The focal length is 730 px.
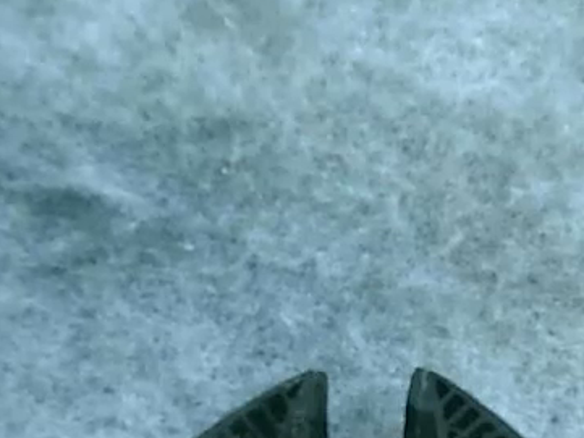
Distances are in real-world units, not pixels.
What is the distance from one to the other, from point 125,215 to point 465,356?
0.062 metres

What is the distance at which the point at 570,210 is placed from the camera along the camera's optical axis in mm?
124

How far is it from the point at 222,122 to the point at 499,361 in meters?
0.063

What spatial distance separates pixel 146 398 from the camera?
0.121 metres

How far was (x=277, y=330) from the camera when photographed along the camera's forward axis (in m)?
0.122

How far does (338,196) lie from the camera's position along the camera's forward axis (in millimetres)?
122

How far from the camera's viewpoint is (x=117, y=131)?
0.392 feet

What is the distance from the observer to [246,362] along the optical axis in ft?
0.400

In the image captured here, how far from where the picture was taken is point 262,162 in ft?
0.397

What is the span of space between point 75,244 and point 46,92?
0.078 ft

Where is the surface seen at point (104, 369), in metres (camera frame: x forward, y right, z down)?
(0.121, -0.030, 0.024)

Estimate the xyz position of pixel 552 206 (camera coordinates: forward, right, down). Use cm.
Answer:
(12.4, 4.6, -0.2)

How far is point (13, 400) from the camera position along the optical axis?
120mm

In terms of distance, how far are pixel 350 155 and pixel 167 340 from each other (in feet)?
0.140

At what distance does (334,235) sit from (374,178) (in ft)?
0.038

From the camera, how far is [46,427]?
120 millimetres

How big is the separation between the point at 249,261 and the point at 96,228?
24 millimetres

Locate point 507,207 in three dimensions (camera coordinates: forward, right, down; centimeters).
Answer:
(12.4, 3.7, -0.2)
